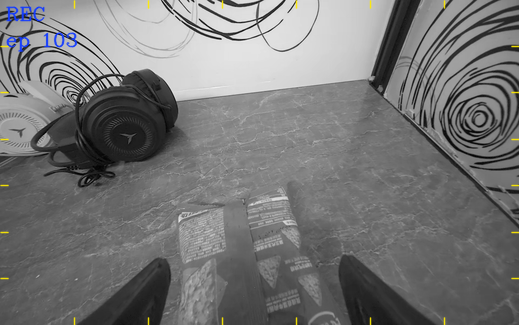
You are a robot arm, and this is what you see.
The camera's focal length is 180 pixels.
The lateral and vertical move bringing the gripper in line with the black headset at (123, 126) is 6.9 in left and 0.6 in up.
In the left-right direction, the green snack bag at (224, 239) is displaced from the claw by 0.9 in left.
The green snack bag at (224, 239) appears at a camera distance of 6.0 in.
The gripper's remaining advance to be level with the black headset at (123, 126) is 7.2 in.
